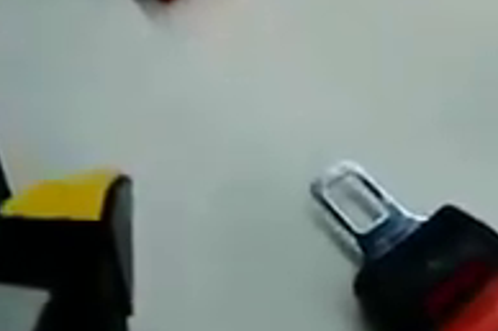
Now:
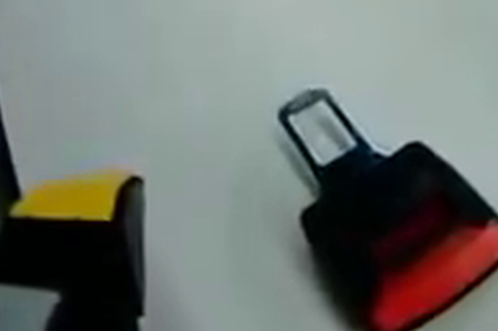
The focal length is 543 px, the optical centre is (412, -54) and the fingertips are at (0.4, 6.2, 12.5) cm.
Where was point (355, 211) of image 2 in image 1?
[404, 272]
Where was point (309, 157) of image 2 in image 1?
[347, 227]
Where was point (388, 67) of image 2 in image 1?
[397, 141]
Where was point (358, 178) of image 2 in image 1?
[399, 242]
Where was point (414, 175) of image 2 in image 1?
[452, 234]
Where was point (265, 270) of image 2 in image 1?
out of view
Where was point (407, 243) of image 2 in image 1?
[455, 293]
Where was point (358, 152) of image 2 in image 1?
[393, 219]
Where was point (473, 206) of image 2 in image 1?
out of view
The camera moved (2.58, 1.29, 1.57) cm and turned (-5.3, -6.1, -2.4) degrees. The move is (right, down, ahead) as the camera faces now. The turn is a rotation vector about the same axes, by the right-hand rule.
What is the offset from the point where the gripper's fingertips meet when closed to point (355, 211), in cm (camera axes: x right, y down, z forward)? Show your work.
Same point in image 1: (404, 272)
Lens distortion: large, but it has little effect on this depth
Without the rotation = (404, 272) rotated by (5.3, 6.1, 2.4) degrees = (449, 208)
Disparity in x = 449 - 355 = 94 px
Pixels from centre = 449 - 412 = 37 px
Depth = (focal length * move right - pixels from centre * move ahead) / disparity = (543 * 2.58 - 37 * 1.57) / 94 = (1400.94 - 58.09) / 94 = 1342.85 / 94 = 14.3 cm
Right of the camera ≈ -1.7 cm
Down from the camera ≈ 7.7 cm
From the fingertips = (right, down, depth) - fingertips = (-1.7, 7.7, 14.3) - (0.4, 6.2, 12.5) = (-2.1, 1.5, 1.8) cm
If I closed now, would that point be between the fingertips? no
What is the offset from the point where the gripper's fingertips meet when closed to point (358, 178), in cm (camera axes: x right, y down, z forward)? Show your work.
Same point in image 1: (399, 242)
Lens distortion: large, but it has little effect on this depth
Without the rotation = (399, 242) rotated by (5.3, 6.1, 2.4) degrees = (445, 181)
Disparity in x = 445 - 358 = 87 px
Pixels from centre = 445 - 412 = 33 px
Depth = (focal length * move right - pixels from centre * move ahead) / disparity = (543 * 2.58 - 33 * 1.57) / 87 = (1400.94 - 51.81) / 87 = 1349.13 / 87 = 15.5 cm
Right of the camera ≈ -1.7 cm
Down from the camera ≈ 7.1 cm
From the fingertips = (right, down, depth) - fingertips = (-1.7, 7.1, 15.5) - (0.4, 6.2, 12.5) = (-2.1, 0.9, 3.0) cm
If I closed now, would that point be between the fingertips? no
